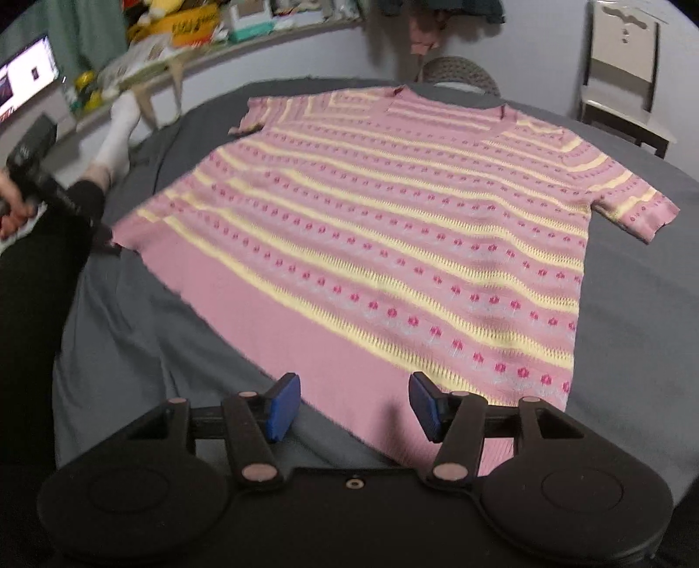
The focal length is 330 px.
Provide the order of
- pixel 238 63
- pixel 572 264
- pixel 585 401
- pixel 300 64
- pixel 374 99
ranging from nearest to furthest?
pixel 585 401 → pixel 572 264 → pixel 374 99 → pixel 238 63 → pixel 300 64

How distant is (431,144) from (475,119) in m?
0.13

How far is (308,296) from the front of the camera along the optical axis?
0.834ft

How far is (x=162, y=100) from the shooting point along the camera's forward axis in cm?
62.6

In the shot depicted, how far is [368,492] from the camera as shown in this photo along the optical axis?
0.05 meters

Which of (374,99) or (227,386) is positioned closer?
(227,386)

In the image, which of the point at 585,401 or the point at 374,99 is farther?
the point at 374,99

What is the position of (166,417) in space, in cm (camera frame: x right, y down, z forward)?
(-5.1, 3.1, 7.3)

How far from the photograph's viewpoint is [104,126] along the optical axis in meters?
0.52

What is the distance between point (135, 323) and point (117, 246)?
151mm

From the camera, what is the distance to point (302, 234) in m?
0.30

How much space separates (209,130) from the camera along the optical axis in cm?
57.5

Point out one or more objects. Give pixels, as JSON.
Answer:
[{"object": "long cluttered shelf", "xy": [183, 47]}, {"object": "pale wooden chair", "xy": [620, 74]}]

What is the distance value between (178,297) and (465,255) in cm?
26.2

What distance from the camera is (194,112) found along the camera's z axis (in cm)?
70.7

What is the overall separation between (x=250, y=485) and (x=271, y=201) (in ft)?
1.08

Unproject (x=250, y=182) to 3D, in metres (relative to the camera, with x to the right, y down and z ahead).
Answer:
(-0.130, -0.150, 0.371)

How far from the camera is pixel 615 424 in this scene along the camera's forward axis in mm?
161
